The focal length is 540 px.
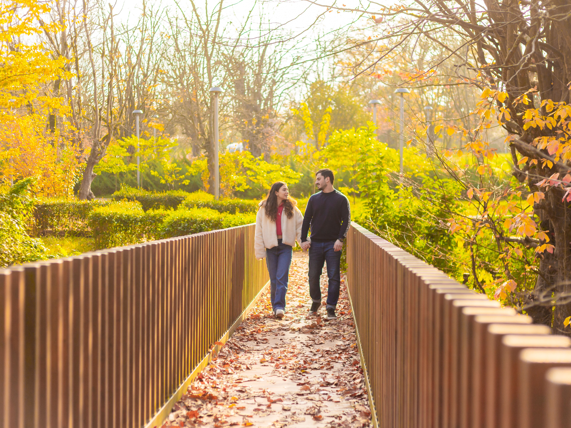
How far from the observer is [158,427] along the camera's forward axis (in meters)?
3.68

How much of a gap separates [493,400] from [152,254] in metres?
2.71

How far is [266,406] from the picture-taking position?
14.4ft

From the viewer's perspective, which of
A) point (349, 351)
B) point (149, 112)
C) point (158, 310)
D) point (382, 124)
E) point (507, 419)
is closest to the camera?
point (507, 419)

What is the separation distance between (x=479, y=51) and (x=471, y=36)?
0.26 m

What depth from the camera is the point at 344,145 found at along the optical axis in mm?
20920

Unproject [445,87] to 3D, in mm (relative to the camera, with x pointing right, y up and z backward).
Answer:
(10554, 8326, -35637)

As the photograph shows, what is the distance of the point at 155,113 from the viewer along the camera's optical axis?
3305 cm

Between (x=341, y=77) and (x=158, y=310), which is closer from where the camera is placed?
(x=158, y=310)

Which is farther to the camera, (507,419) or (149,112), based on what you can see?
(149,112)

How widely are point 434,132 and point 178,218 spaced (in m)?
8.09

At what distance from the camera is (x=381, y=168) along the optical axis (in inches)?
453

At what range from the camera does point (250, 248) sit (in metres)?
8.62

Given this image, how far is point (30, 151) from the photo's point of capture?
2189 centimetres

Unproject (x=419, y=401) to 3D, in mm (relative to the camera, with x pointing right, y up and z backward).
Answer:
(563, -790, -2272)

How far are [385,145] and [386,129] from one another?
3809 cm

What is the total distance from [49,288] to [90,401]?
2.50 feet

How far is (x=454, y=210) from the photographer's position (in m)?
8.55

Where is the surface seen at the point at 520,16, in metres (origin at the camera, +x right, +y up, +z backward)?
(2.58, 2.18, -5.96)

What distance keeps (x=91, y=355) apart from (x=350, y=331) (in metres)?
5.06

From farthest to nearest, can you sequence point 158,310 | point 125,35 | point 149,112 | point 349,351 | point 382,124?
1. point 382,124
2. point 149,112
3. point 125,35
4. point 349,351
5. point 158,310

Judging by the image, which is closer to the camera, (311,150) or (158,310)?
(158,310)

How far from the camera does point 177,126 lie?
53624 millimetres
